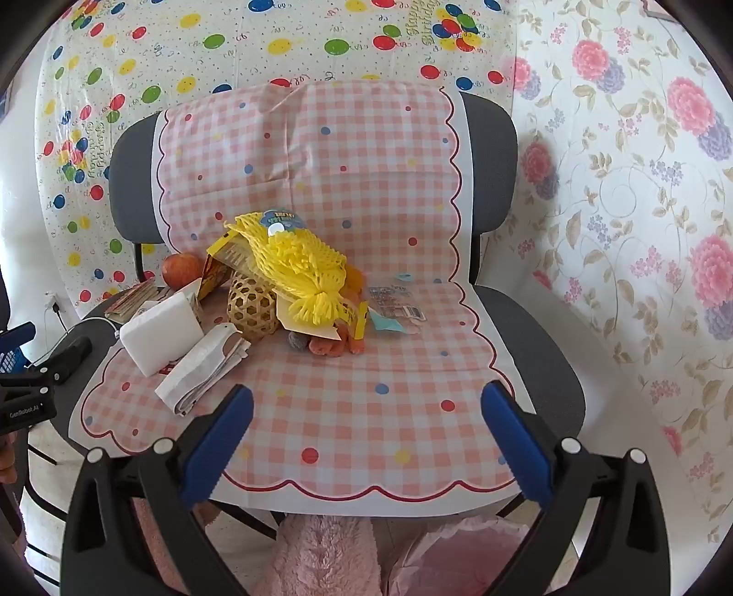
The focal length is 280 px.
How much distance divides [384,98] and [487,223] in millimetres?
283

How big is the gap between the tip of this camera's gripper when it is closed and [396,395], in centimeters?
17.2

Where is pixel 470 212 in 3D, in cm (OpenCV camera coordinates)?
(18.1, -16.7, 44.5)

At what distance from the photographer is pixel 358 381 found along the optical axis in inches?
11.85

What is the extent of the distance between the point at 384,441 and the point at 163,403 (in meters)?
0.245

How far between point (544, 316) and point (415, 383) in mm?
502

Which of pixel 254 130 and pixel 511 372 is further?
pixel 254 130

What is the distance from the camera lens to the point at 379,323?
363 millimetres

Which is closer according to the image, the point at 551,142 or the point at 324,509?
the point at 324,509

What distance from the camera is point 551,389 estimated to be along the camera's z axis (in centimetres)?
28.1

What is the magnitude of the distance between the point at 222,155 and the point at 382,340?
1.276 feet

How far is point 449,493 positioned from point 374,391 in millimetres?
133

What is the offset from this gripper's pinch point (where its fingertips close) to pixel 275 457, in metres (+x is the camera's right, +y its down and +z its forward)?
(-0.085, 0.100, 0.095)

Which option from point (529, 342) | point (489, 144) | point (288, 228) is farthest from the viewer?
point (489, 144)

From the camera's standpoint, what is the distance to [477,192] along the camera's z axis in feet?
1.406

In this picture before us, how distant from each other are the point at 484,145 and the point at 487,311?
287 millimetres

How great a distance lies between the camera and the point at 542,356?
32.7 cm

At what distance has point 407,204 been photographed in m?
0.443

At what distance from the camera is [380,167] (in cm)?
41.0

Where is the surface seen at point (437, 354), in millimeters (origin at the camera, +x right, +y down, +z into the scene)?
(90, 56, 342)

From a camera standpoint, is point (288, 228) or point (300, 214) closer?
point (288, 228)

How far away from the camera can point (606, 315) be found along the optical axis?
0.417 metres

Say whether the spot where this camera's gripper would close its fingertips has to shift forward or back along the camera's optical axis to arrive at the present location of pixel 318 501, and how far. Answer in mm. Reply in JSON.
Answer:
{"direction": "forward", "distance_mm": 79}

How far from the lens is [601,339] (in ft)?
1.416

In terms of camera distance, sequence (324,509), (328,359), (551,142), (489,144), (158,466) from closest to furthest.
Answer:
(158,466)
(324,509)
(328,359)
(489,144)
(551,142)

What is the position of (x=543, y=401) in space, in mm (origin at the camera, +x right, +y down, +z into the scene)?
(207, 107, 270)

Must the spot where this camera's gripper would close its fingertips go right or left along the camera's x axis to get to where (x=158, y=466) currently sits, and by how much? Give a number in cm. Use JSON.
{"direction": "left", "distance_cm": 5.8}
